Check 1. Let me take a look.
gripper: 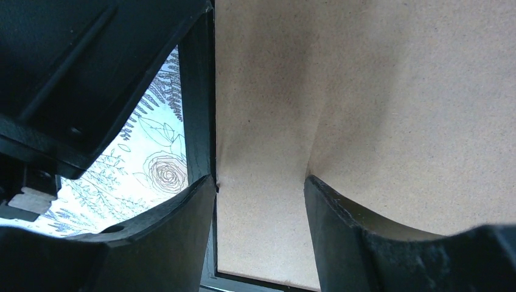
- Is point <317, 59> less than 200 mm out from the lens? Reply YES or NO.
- YES
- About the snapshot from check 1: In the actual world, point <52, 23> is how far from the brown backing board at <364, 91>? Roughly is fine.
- 126 mm
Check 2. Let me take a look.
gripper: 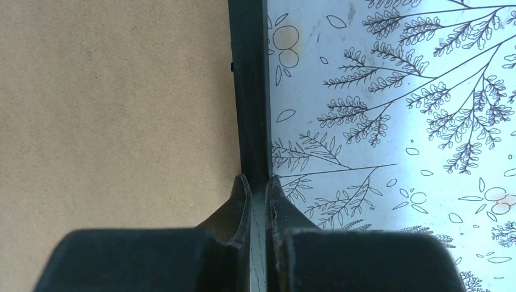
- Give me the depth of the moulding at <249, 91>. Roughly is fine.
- 132 mm
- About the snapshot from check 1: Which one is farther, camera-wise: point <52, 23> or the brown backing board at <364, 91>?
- The brown backing board at <364, 91>
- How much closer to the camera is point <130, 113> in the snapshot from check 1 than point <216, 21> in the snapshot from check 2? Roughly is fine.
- 31 mm
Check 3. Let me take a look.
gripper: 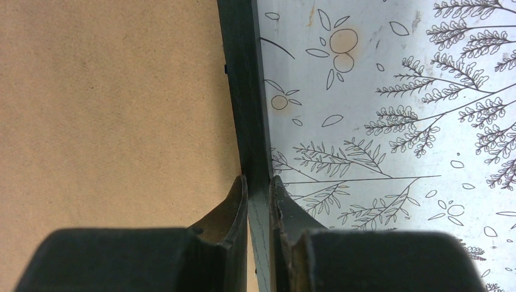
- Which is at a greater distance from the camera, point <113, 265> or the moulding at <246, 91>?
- The moulding at <246, 91>
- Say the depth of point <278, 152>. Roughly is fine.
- 150 mm
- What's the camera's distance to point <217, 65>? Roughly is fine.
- 129 mm
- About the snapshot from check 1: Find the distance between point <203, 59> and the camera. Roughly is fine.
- 129 mm
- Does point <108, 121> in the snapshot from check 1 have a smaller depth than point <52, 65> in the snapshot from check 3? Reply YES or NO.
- YES
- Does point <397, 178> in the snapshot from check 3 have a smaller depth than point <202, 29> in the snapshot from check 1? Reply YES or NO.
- NO
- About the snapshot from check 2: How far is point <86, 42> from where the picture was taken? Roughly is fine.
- 146 mm
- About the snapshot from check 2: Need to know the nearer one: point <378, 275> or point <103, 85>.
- Point <378, 275>
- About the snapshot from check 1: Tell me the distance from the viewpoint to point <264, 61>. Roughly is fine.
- 129 mm
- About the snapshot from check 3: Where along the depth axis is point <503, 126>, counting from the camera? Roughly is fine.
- 125 mm
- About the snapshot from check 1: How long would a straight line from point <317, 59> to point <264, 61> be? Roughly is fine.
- 26 mm
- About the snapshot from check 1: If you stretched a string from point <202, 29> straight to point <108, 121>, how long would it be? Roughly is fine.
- 60 mm
